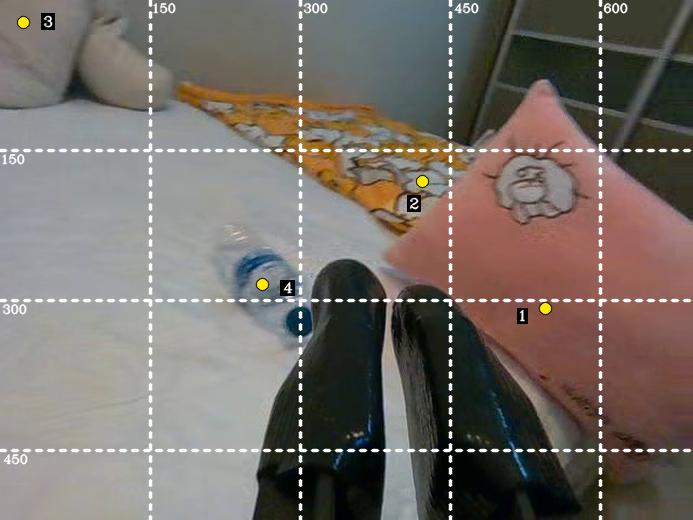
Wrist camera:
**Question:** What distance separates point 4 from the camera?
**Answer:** It's roughly 451 mm from the lens.

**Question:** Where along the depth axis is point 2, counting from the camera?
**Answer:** 988 mm, roughly.

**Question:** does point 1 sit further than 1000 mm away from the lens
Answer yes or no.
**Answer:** no

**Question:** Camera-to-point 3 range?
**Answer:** I'd estimate 886 mm.

